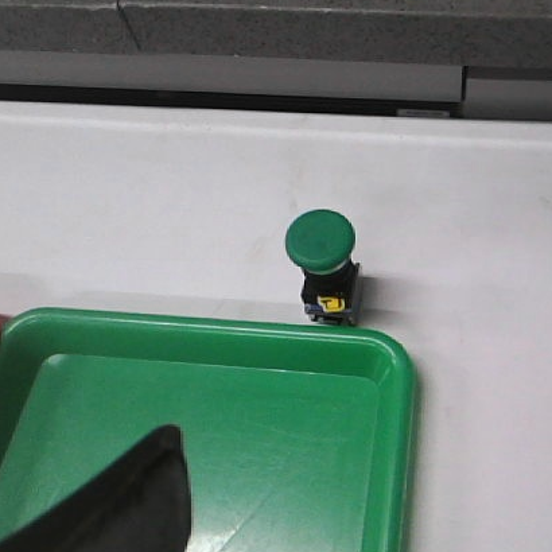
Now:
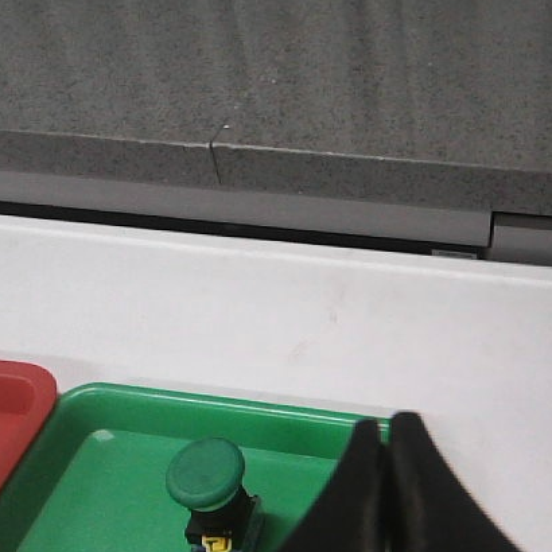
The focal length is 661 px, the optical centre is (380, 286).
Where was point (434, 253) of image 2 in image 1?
[400, 114]
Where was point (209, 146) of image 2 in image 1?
[116, 6]
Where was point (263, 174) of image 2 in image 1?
[188, 36]
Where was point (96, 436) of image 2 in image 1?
[51, 362]
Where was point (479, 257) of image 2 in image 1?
[453, 116]
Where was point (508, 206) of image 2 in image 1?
[481, 60]
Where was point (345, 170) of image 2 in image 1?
[286, 27]
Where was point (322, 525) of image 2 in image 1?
on the gripper
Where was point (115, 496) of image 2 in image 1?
[81, 427]
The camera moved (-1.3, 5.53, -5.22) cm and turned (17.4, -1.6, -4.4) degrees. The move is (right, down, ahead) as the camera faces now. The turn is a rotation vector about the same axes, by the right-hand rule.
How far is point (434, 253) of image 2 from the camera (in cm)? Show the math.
Match in image 1: (400, 114)
Lens distortion: small
Corrected for the turn = (400, 114) rotated by (-17.4, 1.6, 4.4) degrees = (423, 321)
Shift in y = 321 - 253 = 68 px
Pixels from centre = 321 - 286 = 35 px
Depth = (focal length · move down - pixels from centre · move ahead) / shift = (661 · 5.53 - 35 · (-5.22)) / 68 = (3655.33 - (-182.7)) / 68 = 3838.03 / 68 = 56.4 cm
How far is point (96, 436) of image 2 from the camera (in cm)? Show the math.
Match in image 1: (51, 362)
Lens distortion: small
Corrected for the turn = (51, 362) rotated by (-17.4, 1.6, 4.4) degrees = (36, 549)
Shift in y = 549 - 436 = 113 px
Pixels from centre = 549 - 286 = 263 px
Depth = (focal length · move down - pixels from centre · move ahead) / shift = (661 · 5.53 - 263 · (-5.22)) / 113 = (3655.33 - (-1372.86)) / 113 = 5028.19 / 113 = 44.5 cm
